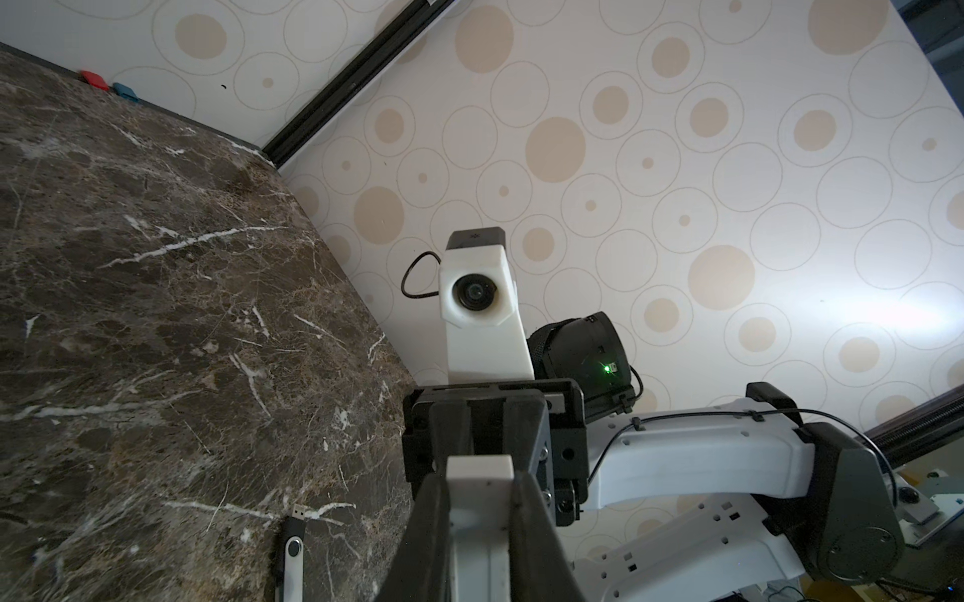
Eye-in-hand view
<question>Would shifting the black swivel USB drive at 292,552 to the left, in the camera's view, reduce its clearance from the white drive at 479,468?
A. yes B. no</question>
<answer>B.</answer>
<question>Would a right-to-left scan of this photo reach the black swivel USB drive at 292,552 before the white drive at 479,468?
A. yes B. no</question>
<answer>B.</answer>
